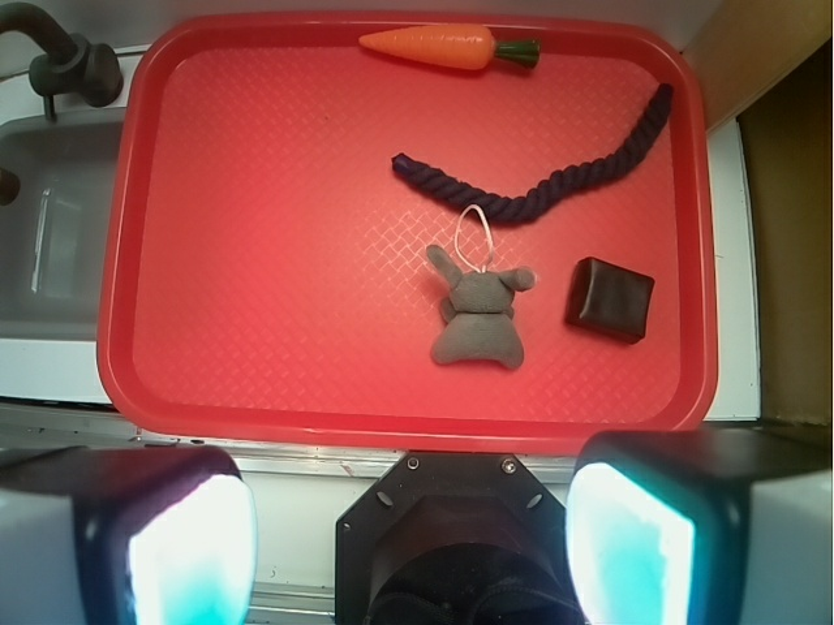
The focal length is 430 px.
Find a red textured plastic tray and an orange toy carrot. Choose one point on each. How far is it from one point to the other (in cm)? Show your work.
Red textured plastic tray: pixel (261, 324), depth ≈ 27.7 cm
Orange toy carrot: pixel (430, 48), depth ≈ 27.8 cm
Offset across the image ≈ 21.4 cm
Depth offset = 27.8 − 27.7 = 0.1 cm
Distance = √(offset across the image² + depth offset²) = √(21.4² + 0.1²) = 21.4 cm
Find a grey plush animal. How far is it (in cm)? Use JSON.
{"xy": [477, 317], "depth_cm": 24.7}
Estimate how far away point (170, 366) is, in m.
0.276
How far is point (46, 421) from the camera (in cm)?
28.4
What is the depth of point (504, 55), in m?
0.279
